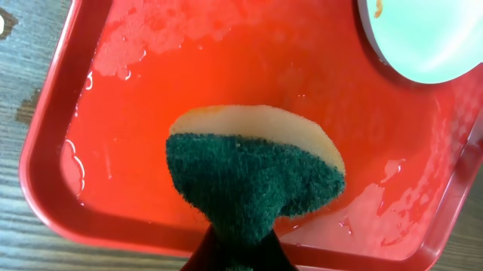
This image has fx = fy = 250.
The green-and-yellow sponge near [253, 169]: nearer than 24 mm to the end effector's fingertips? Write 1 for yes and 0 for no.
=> 0
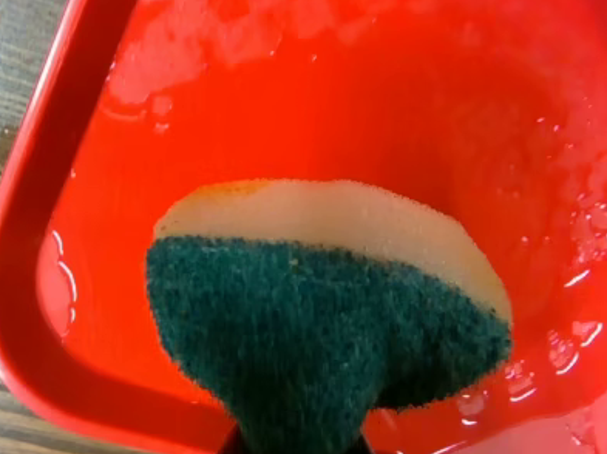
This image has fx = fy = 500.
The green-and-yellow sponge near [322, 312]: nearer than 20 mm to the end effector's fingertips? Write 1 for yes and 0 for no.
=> 0
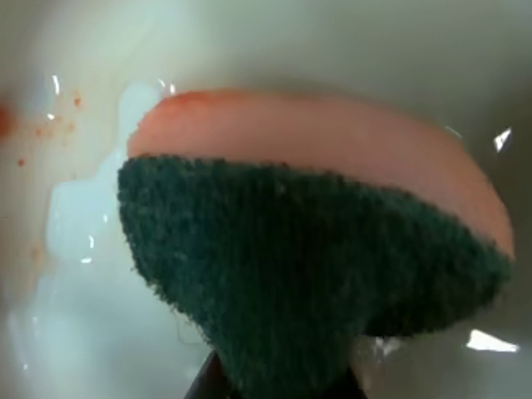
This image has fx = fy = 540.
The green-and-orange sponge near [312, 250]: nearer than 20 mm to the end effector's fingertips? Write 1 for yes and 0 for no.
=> 0
